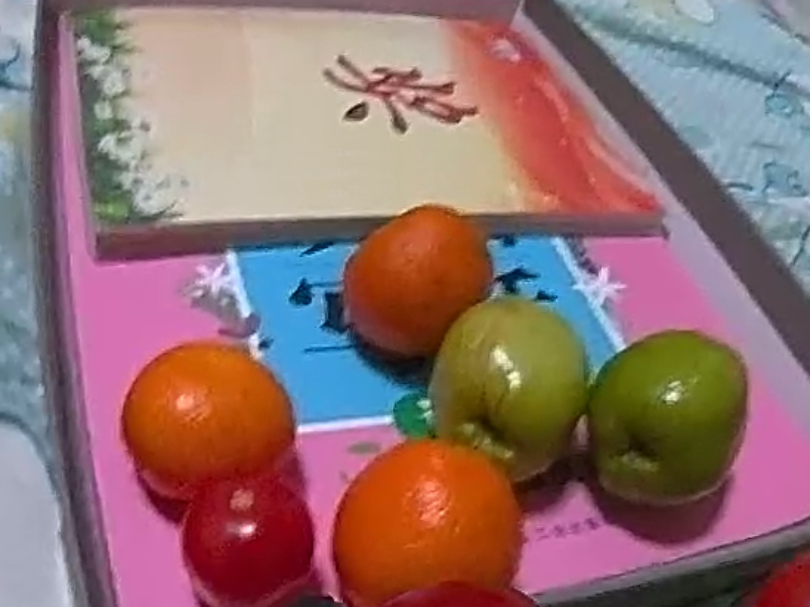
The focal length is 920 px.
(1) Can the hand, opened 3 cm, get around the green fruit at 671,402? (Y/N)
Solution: N
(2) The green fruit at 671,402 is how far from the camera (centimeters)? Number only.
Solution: 21.6
